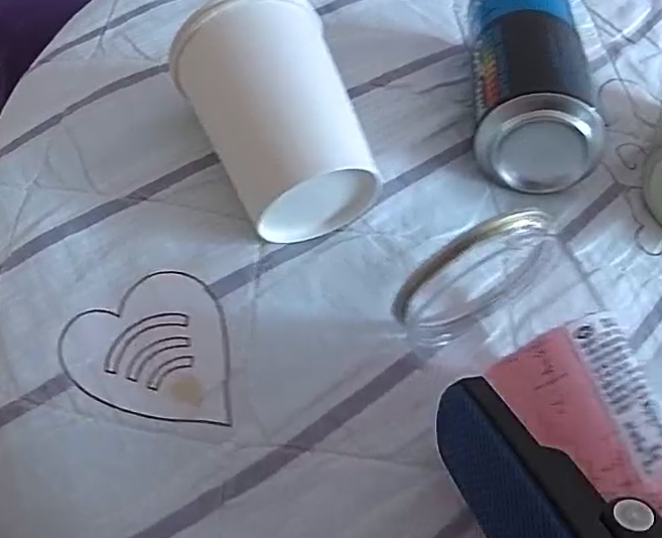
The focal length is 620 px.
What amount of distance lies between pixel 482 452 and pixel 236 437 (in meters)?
0.127

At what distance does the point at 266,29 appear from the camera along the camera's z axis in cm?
24.0

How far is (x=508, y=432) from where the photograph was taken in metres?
0.100

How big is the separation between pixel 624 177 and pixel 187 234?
233 mm

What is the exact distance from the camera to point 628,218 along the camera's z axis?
11.72 inches

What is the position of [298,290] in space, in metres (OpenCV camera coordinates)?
(-0.013, 0.009, 0.248)

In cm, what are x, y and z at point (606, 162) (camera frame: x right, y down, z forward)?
(15.5, -5.3, 31.7)

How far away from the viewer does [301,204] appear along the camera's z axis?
23.8cm

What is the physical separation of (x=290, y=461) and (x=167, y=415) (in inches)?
1.84

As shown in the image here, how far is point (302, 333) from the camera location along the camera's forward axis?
0.780 feet

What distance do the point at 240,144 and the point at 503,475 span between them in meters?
0.175

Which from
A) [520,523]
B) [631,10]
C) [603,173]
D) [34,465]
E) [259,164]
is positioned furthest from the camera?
[631,10]

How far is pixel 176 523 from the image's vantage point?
7.62 inches

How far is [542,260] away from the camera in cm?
27.6

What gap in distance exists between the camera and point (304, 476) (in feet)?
0.684

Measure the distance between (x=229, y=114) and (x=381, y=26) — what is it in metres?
0.162

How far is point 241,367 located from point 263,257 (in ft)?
0.164

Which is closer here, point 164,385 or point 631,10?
point 164,385

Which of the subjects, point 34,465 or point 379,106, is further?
point 379,106

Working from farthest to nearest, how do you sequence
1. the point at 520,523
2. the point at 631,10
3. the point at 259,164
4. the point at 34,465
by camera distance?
the point at 631,10
the point at 259,164
the point at 34,465
the point at 520,523

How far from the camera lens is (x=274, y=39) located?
0.240 meters

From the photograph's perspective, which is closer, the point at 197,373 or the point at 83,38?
the point at 197,373

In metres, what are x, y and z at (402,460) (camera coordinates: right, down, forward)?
(0.028, 0.068, 0.216)
